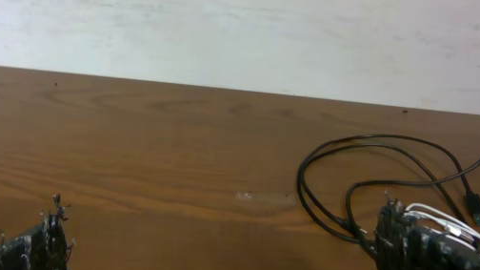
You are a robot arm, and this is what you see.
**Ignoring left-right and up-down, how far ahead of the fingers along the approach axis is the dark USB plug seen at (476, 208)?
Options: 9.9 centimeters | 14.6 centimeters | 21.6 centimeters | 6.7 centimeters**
21.6 centimeters

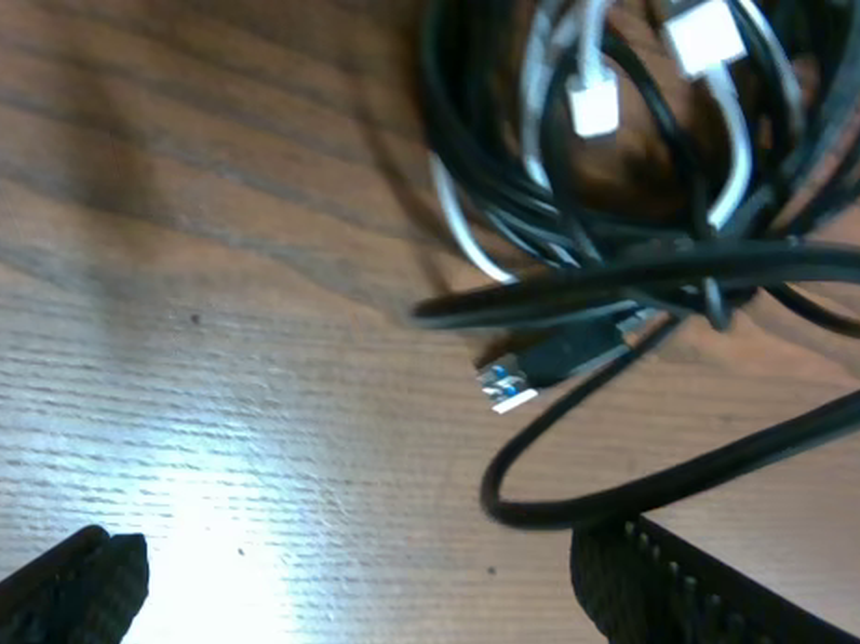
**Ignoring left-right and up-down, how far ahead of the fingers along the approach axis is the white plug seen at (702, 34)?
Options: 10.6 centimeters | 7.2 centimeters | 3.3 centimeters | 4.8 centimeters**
10.6 centimeters

